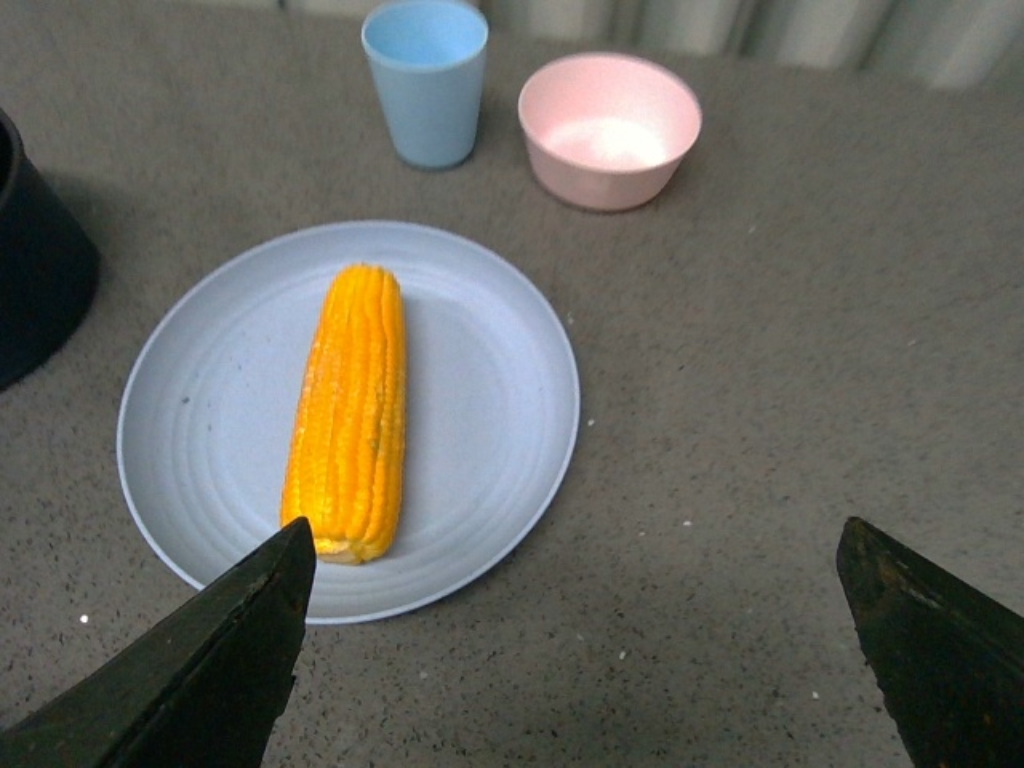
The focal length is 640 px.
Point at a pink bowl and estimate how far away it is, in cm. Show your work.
Location: (610, 120)
Endpoints: (525, 132), (698, 132)
Size in the image = 698 − 525 = 173 px
Physical size ≈ 11.6 cm
Depth = focal length × physical size ÷ size in the image = 640 × 11.6 ÷ 173 = 42.9 cm
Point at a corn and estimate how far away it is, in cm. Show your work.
Location: (343, 479)
Endpoints: (298, 404), (404, 422)
Size in the image = √((404 − 298)² + (422 − 404)²) = 108 px
Physical size ≈ 4.9 cm
Depth = focal length × physical size ÷ size in the image = 640 × 4.9 ÷ 108 = 29.0 cm
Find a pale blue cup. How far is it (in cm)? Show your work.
Location: (424, 47)
Endpoints: (375, 84), (482, 84)
Size in the image = 482 − 375 = 107 px
Physical size ≈ 6.6 cm
Depth = focal length × physical size ÷ size in the image = 640 × 6.6 ÷ 107 = 39.5 cm
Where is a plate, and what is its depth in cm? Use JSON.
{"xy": [215, 383], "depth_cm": 33.9}
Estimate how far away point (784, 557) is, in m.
0.309
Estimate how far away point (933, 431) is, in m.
0.348
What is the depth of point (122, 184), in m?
0.428
